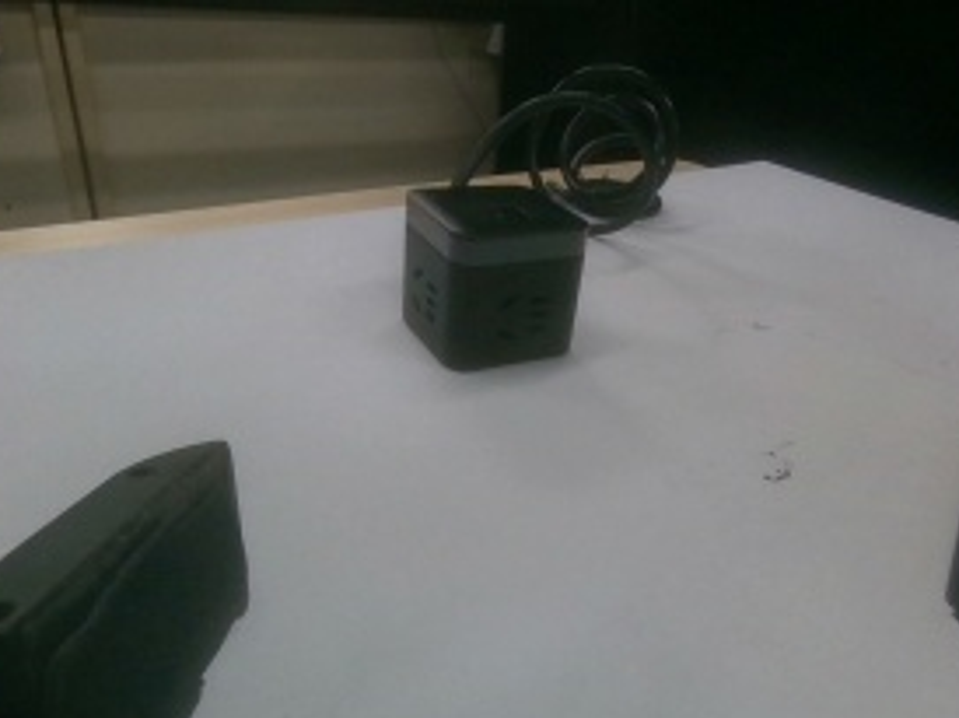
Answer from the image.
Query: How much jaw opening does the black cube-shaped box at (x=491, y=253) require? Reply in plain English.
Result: Somewhere near 7.1 cm.
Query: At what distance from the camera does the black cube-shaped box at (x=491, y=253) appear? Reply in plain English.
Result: The camera is 28.1 cm from the black cube-shaped box at (x=491, y=253).
